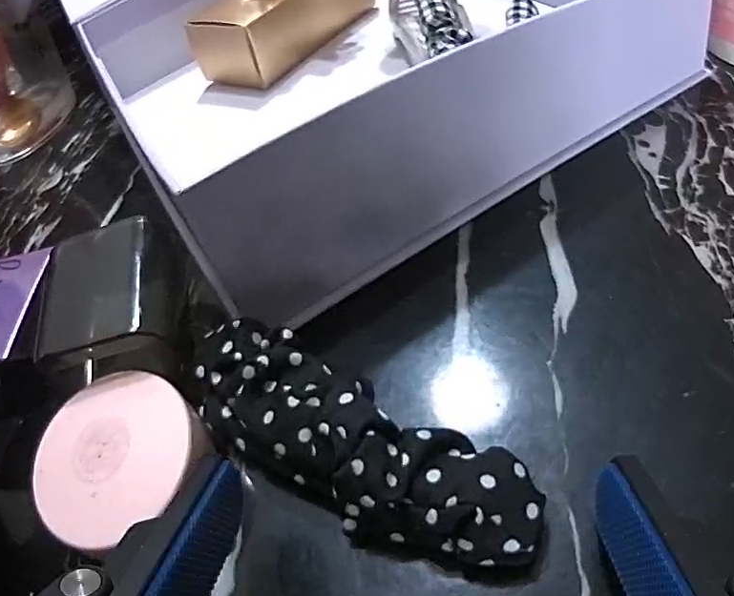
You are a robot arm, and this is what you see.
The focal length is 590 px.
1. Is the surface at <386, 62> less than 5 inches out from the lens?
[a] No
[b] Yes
a
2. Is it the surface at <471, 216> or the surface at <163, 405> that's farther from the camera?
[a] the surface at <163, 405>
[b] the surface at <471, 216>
b
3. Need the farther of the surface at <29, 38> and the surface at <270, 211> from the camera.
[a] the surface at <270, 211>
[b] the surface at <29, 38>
b
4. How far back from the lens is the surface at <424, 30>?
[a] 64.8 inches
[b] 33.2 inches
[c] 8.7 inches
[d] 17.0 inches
c
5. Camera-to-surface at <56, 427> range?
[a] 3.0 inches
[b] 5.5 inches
b
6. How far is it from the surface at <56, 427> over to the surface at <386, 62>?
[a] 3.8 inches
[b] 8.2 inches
b
